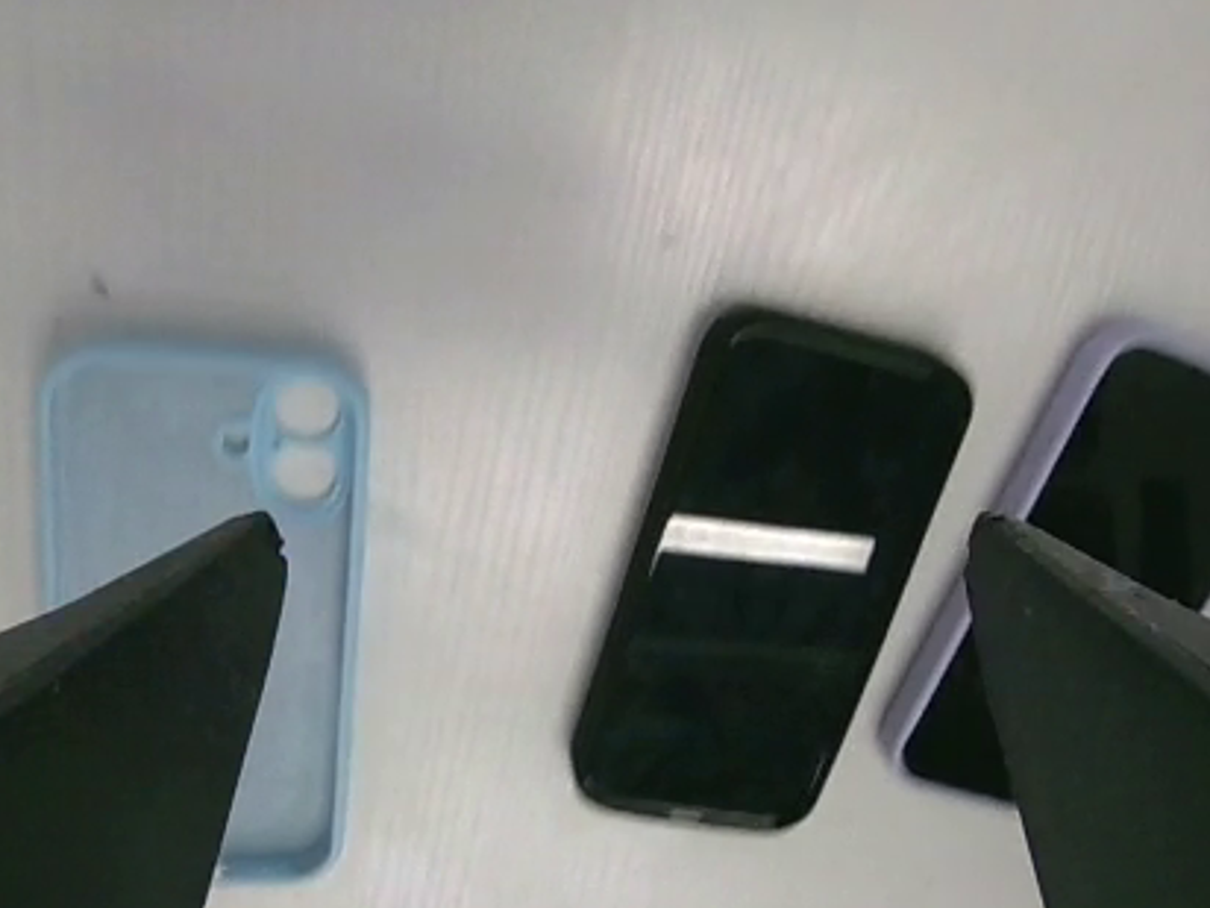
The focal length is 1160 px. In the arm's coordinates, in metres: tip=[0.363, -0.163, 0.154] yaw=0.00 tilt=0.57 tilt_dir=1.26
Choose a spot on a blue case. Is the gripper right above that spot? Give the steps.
Blue case: at (168, 439)
Spot straight below the gripper: (518, 282)
Gap right in the picture: about -0.086 m
Gap up in the picture: about -0.035 m
Picture right, in the arm's axes = (cos(yaw), sin(yaw)) = (cos(0.00), sin(0.00)) = (1.000, 0.000)
Picture up, in the arm's axes = (-sin(yaw), cos(yaw)) = (0.000, 1.000)
Move = gap right * picture right + gap up * picture up = -0.086 * (1.000, 0.000) + (-0.035) * (0.000, 1.000) = (-0.086, -0.035) m
Goal = tip + move = (0.363, -0.163) + (-0.086, -0.035) = (0.277, -0.198) m
Length of the move = sqrt((-0.086)^2 + (-0.035)^2) = 0.093 m
Lined up (within 0.02 m)? 0.093 >= 0.02, so no
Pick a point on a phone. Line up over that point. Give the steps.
Phone: at (814, 439)
Spot straight below the gripper: (518, 282)
Gap right in the picture: about 0.075 m
Gap up in the picture: about -0.043 m
Picture right, in the arm's axes = (cos(yaw), sin(yaw)) = (cos(0.00), sin(0.00)) = (1.000, 0.000)
Picture up, in the arm's axes = (-sin(yaw), cos(yaw)) = (0.000, 1.000)
Move = gap right * picture right + gap up * picture up = 0.075 * (1.000, 0.000) + (-0.043) * (0.000, 1.000) = (0.075, -0.043) m
Goal = tip + move = (0.363, -0.163) + (0.075, -0.043) = (0.438, -0.206) m
Length of the move = sqrt(0.075^2 + (-0.043)^2) = 0.086 m
Lined up before the move (within 0.02 m)? 0.086 >= 0.02, so no
